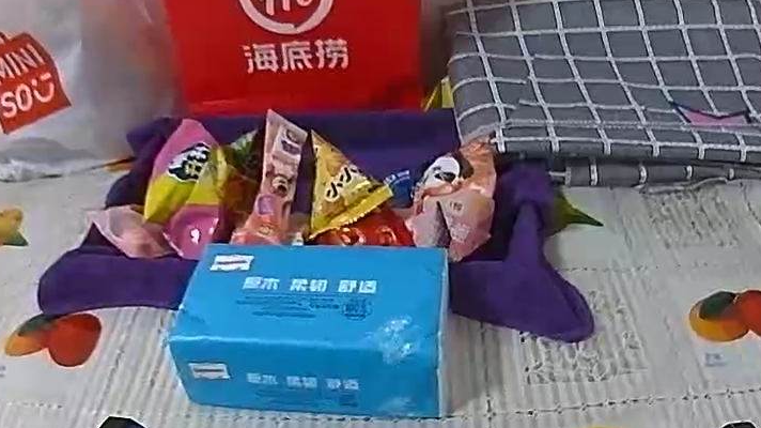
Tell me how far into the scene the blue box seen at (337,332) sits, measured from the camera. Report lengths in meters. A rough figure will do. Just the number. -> 0.34
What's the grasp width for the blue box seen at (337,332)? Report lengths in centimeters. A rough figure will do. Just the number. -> 10
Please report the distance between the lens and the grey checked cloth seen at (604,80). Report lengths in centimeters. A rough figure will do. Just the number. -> 57
